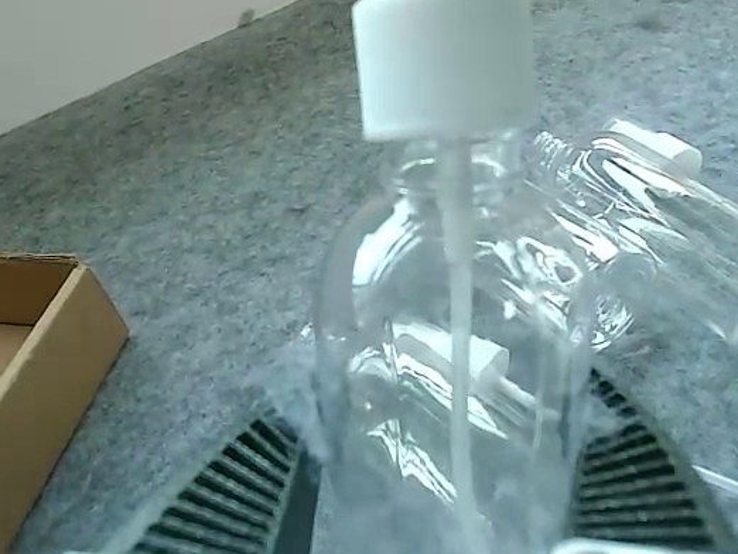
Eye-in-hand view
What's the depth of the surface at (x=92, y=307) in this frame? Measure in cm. 24.0
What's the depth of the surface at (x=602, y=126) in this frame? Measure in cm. 30.8
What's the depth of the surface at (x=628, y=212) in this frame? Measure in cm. 26.5
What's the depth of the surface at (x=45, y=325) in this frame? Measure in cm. 21.8
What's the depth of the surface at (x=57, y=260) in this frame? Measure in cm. 24.3
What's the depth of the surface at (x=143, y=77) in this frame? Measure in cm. 42.3
